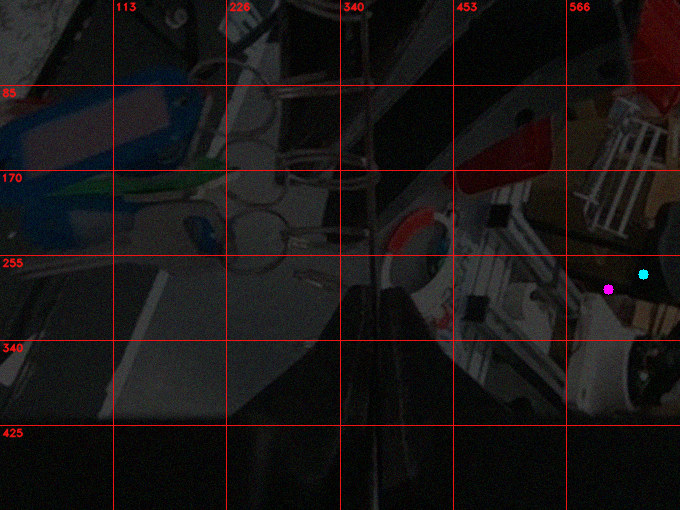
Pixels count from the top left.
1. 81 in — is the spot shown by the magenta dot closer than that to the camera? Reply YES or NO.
NO.
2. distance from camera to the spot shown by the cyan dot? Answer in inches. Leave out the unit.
91.6
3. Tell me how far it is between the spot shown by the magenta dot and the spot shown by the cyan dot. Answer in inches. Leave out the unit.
12.7
